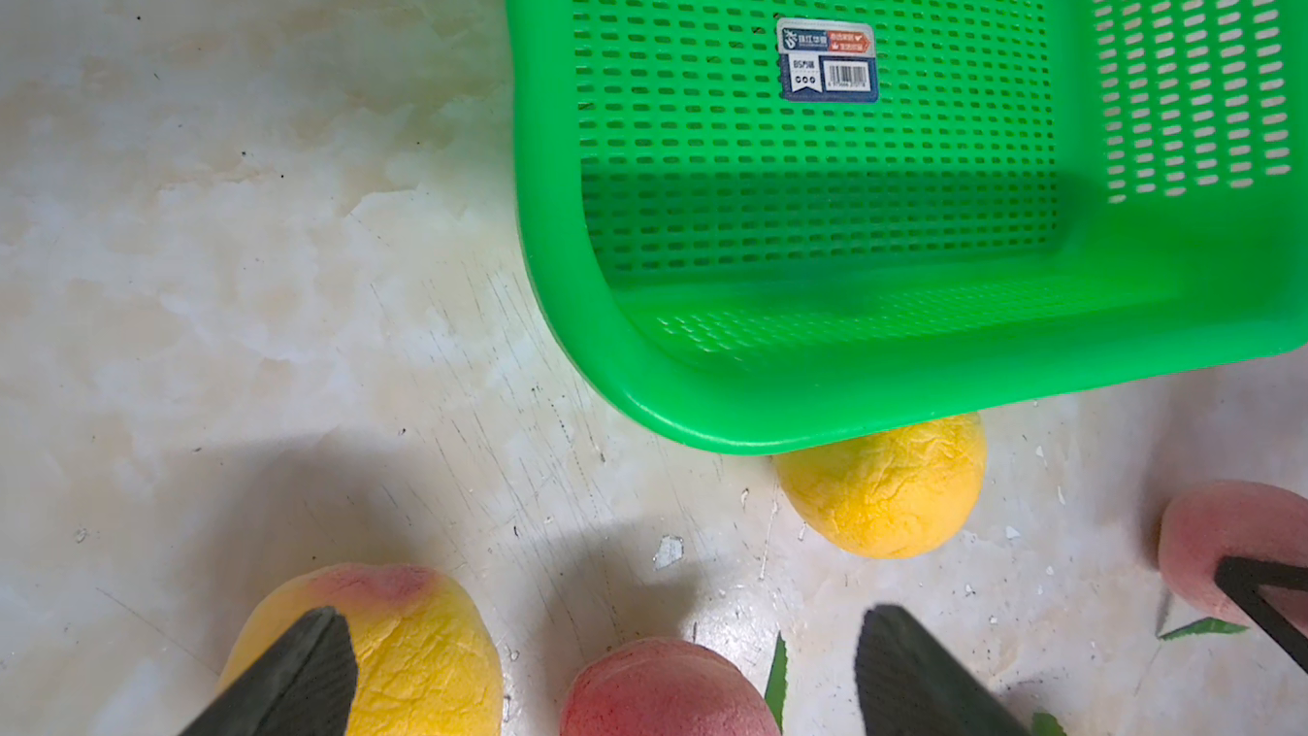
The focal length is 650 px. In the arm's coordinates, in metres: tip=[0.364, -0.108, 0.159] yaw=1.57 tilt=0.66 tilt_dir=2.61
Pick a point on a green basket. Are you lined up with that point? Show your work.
Green basket: pixel (1077, 216)
Where the gripper would land if lowered straight down: (444, 471)
Offset right in the image ≈ 0.330 m
Offset up in the image ≈ 0.104 m
Image right, in the arm's axes = (cos(yaw), sin(yaw)) = (cos(1.57), sin(1.57)) = (0.001, 1.000)
Image up, in the arm's axes = (-sin(yaw), cos(yaw)) = (-1.000, 0.001)
Move = offset right × image right + offset up × image up = 0.330 × (0.001, 1.000) + 0.104 × (-1.000, 0.001) = (-0.104, 0.330) m
Target = tip + move = (0.364, -0.108) + (-0.104, 0.330) = (0.260, 0.222) m
Length of the move = √((-0.104)² + 0.330²) = 0.346 m
Lined up (within 0.02 m)? 0.346 ≥ 0.02, so no
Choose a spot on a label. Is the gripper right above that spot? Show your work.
Label: pixel (825, 50)
Where the gripper would land if lowered straight down: (444, 471)
Offset right in the image ≈ 0.161 m
Offset up in the image ≈ 0.162 m
Image right, in the arm's axes = (cos(yaw), sin(yaw)) = (cos(1.57), sin(1.57)) = (0.001, 1.000)
Image up, in the arm's axes = (-sin(yaw), cos(yaw)) = (-1.000, 0.001)
Move = offset right × image right + offset up × image up = 0.161 × (0.001, 1.000) + 0.162 × (-1.000, 0.001) = (-0.162, 0.161) m
Target = tip + move = (0.364, -0.108) + (-0.162, 0.161) = (0.202, 0.053) m
Length of the move = √((-0.162)² + 0.161²) = 0.228 m
Lined up (within 0.02 m)? 0.228 ≥ 0.02, so no
